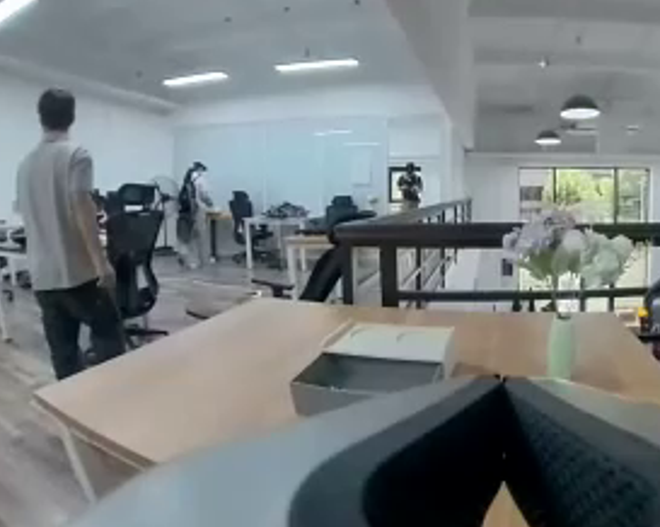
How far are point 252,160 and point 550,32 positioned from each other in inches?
204.97

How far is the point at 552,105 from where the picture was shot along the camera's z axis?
5.271 meters

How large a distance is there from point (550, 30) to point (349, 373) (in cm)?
541.3

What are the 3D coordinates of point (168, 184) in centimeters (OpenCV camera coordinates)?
(-269.4, -118.3, 631.5)

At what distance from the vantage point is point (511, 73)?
504.4cm

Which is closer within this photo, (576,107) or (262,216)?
(576,107)

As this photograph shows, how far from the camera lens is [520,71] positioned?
4.917 meters

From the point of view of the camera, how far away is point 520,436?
3.56 inches

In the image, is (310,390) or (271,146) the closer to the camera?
(310,390)

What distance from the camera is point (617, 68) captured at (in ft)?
12.637

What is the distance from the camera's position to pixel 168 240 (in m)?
6.234

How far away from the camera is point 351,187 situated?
595.7 cm

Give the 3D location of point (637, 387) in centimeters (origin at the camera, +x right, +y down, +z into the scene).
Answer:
(53.5, 26.7, 51.3)

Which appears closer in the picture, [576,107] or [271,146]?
[576,107]

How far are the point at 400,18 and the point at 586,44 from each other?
164.98 inches

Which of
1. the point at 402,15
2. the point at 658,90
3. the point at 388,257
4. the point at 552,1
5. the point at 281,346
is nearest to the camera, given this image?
the point at 281,346

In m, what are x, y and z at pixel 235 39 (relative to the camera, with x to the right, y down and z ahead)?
(-1.815, -3.537, 5.812)

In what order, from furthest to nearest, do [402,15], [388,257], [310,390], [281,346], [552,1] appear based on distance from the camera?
[552,1] > [402,15] > [388,257] > [281,346] > [310,390]

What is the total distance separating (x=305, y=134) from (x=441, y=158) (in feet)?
7.551

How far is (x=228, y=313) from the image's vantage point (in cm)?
126.6

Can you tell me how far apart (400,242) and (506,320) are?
43.6 cm

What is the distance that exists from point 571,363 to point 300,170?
19.524 feet

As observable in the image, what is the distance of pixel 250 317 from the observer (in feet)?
3.958
